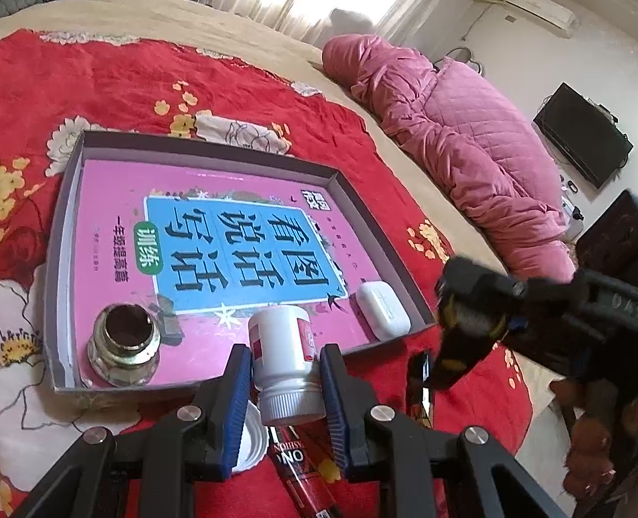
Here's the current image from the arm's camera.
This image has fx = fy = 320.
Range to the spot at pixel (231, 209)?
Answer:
approx. 0.278 m
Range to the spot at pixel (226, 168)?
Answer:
approx. 0.311 m
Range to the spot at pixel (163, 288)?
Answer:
approx. 0.191 m
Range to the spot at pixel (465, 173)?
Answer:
approx. 0.753 m
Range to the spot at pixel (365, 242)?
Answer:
approx. 0.353 m
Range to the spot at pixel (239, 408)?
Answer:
approx. 0.085 m
